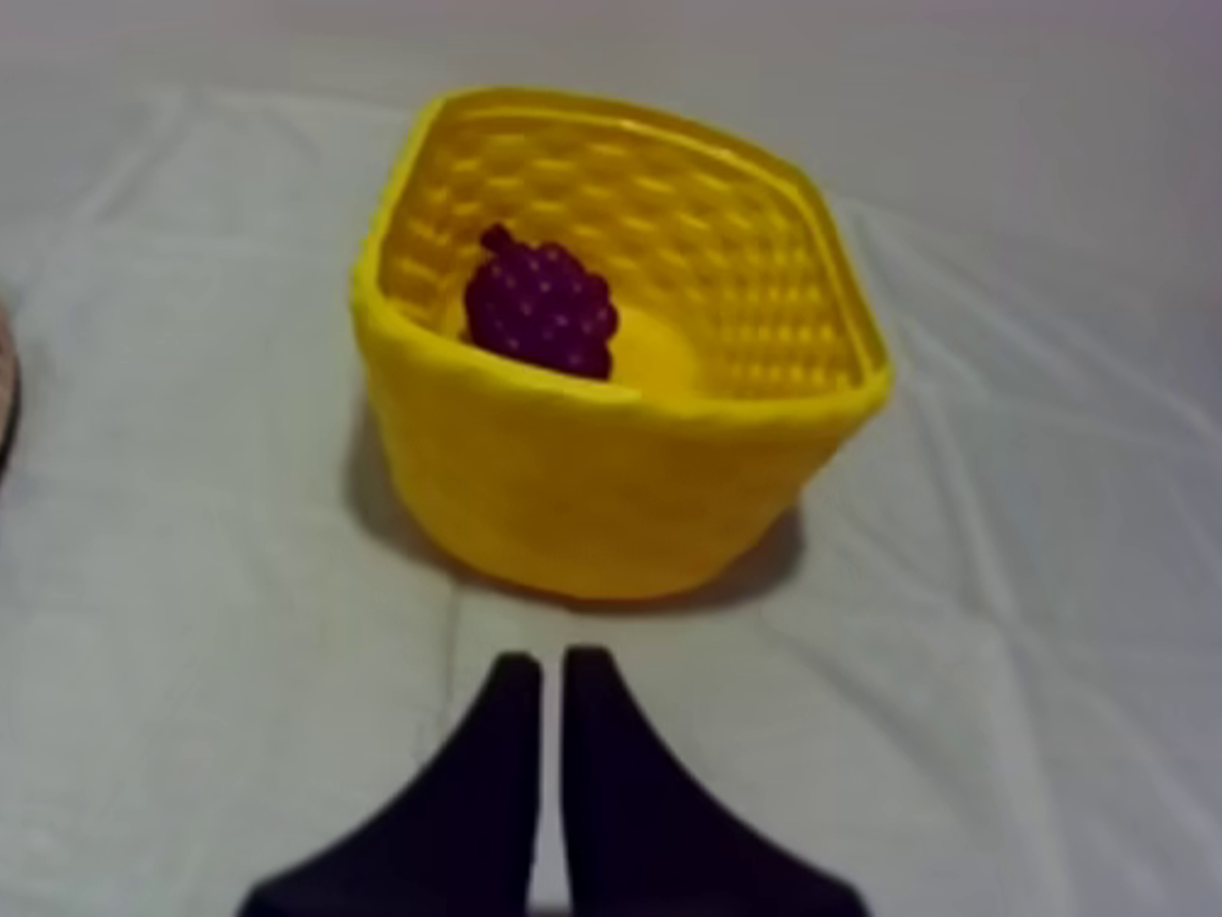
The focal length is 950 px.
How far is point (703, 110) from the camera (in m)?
0.618
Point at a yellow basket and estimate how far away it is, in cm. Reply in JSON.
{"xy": [589, 486], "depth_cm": 29.2}
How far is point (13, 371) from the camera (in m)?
0.348
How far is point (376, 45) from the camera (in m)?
0.583
